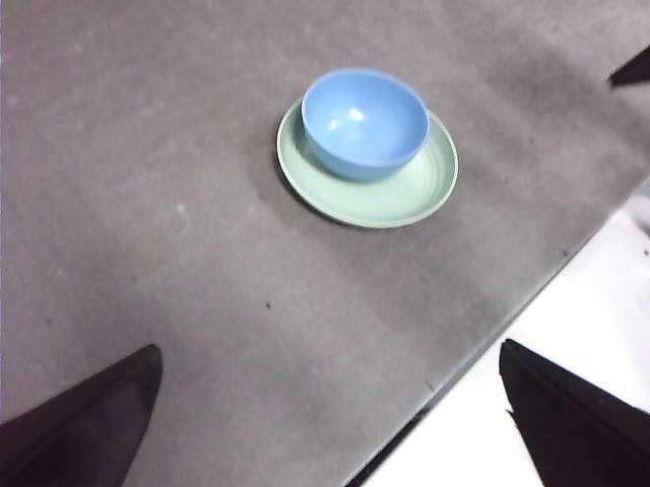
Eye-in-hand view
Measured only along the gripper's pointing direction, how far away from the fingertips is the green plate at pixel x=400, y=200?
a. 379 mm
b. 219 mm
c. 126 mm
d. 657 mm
a
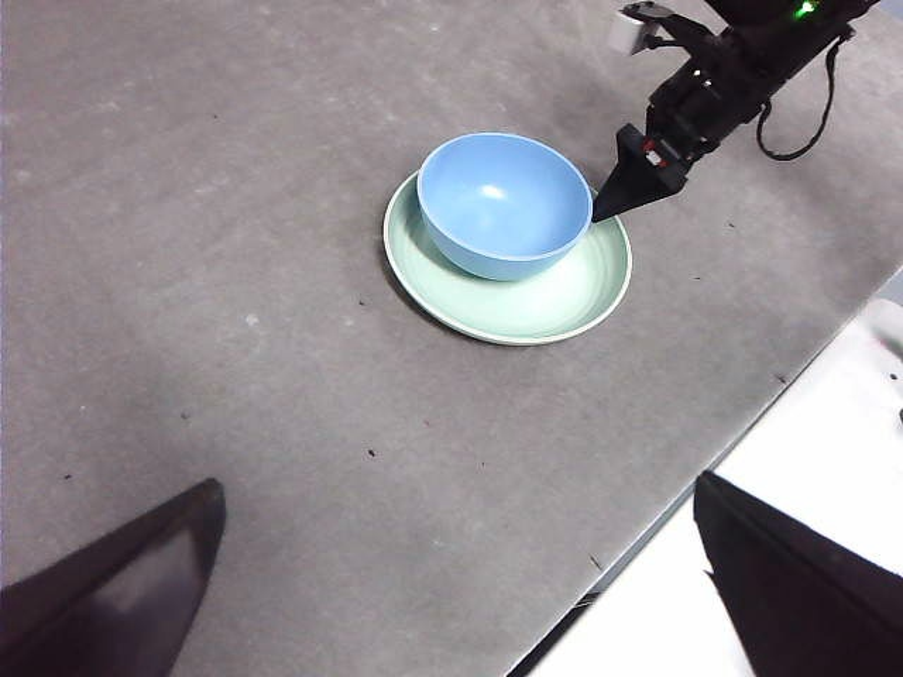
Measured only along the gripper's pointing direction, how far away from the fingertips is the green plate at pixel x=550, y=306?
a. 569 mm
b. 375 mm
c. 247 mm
b
